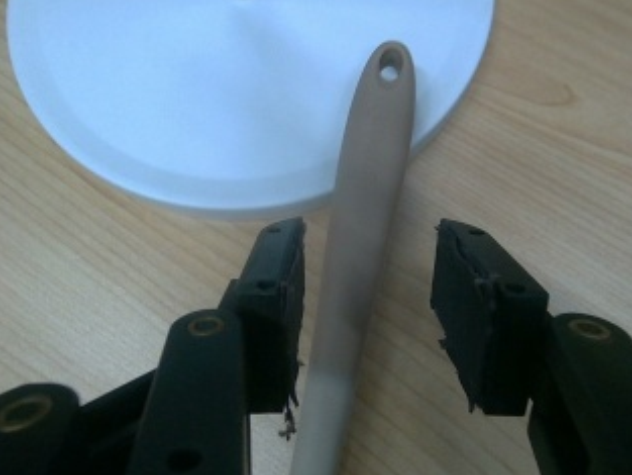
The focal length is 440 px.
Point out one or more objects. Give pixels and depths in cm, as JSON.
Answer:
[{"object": "spoon handle", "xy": [358, 207], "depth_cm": 14.5}]

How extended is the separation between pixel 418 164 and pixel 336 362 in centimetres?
8.6

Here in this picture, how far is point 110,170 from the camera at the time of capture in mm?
170

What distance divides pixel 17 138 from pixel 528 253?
216 mm

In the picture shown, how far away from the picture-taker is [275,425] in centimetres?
15.5

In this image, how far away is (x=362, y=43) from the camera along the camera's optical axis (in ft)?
0.59

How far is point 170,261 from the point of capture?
6.80 inches

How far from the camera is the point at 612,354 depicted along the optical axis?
0.212 feet

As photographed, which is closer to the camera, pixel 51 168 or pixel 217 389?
pixel 217 389

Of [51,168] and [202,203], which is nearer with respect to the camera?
[202,203]

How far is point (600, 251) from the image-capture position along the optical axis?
6.43 inches

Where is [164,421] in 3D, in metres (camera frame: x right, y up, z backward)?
(-0.019, -0.023, -0.055)

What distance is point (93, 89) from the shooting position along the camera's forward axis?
0.18m

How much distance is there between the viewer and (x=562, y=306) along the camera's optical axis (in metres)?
0.16

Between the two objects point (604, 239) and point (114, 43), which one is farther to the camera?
point (114, 43)

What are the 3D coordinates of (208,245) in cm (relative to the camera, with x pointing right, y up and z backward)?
(-4.2, -0.3, -17.3)

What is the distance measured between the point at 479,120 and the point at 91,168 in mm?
156

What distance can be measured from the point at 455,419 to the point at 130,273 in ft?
0.43
